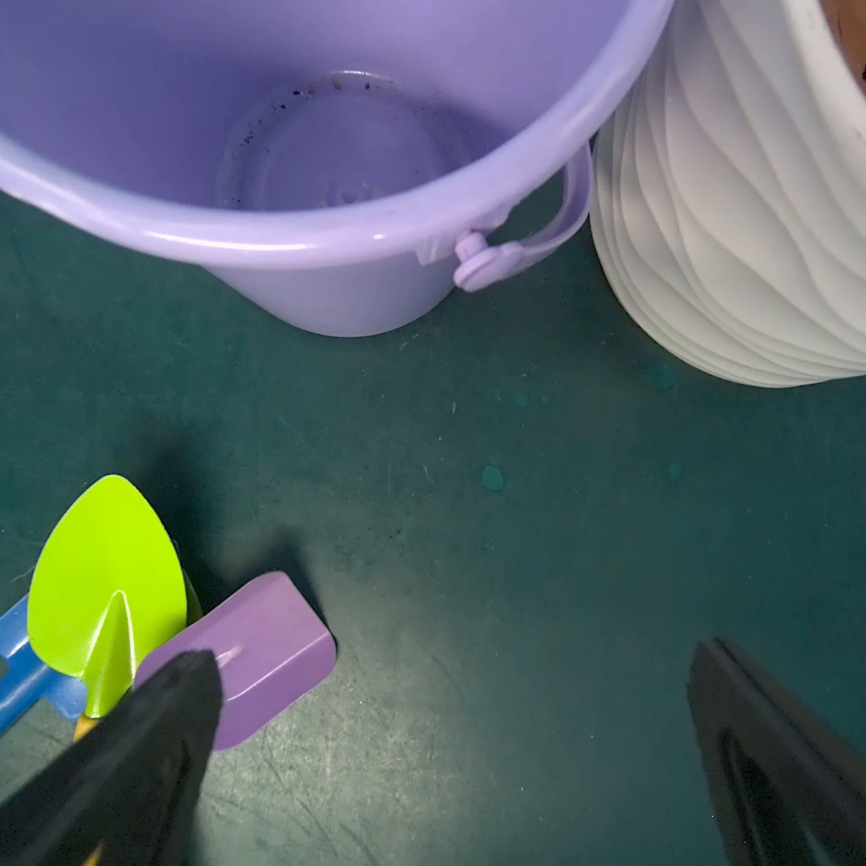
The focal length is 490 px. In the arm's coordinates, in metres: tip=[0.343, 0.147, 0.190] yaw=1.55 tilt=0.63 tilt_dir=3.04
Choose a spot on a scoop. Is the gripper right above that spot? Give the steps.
Scoop: pixel (270, 641)
Where the gripper would land: (420, 564)
Gap right in the image ≈ -0.077 m
Gap up in the image ≈ -0.035 m
Image right, in the arm's axes = (cos(yaw), sin(yaw)) = (cos(1.55), sin(1.55)) = (0.021, 1.000)
Image up, in the arm's axes = (-sin(yaw), cos(yaw)) = (-1.000, 0.021)
Move = gap right × image right + gap up × image up = -0.077 × (0.021, 1.000) + (-0.035) × (-1.000, 0.021) = (0.033, -0.078) m
Goal = tip + move = (0.343, 0.147) + (0.033, -0.078) = (0.376, 0.069) m
Length of the move = √(0.033² + (-0.078)²) = 0.085 m
Lined up (within 0.02 m)? 0.085 ≥ 0.02, so no
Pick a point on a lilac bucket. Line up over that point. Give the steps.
Lilac bucket: pixel (299, 146)
Where the gripper would land: (420, 564)
Gap right in the image ≈ -0.078 m
Gap up in the image ≈ 0.227 m
Image right, in the arm's axes = (cos(yaw), sin(yaw)) = (cos(1.55), sin(1.55)) = (0.021, 1.000)
Image up, in the arm's axes = (-sin(yaw), cos(yaw)) = (-1.000, 0.021)
Move = gap right × image right + gap up × image up = -0.078 × (0.021, 1.000) + 0.227 × (-1.000, 0.021) = (-0.229, -0.073) m
Goal = tip + move = (0.343, 0.147) + (-0.229, -0.073) = (0.114, 0.074) m
Length of the move = √((-0.229)² + (-0.073)²) = 0.240 m
Lined up already (within 0.02 m)? 0.240 ≥ 0.02, so no
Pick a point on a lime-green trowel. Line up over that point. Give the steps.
Lime-green trowel: pixel (107, 600)
Where the gripper would land: (420, 564)
Gap right in the image ≈ -0.157 m
Gap up in the image ≈ -0.014 m
Image right, in the arm's axes = (cos(yaw), sin(yaw)) = (cos(1.55), sin(1.55)) = (0.021, 1.000)
Image up, in the arm's axes = (-sin(yaw), cos(yaw)) = (-1.000, 0.021)
Move = gap right × image right + gap up × image up = -0.157 × (0.021, 1.000) + (-0.014) × (-1.000, 0.021) = (0.011, -0.157) m
Goal = tip + move = (0.343, 0.147) + (0.011, -0.157) = (0.354, -0.010) m
Length of the move = √(0.011² + (-0.157)²) = 0.157 m
Lined up already (within 0.02 m)? 0.157 ≥ 0.02, so no
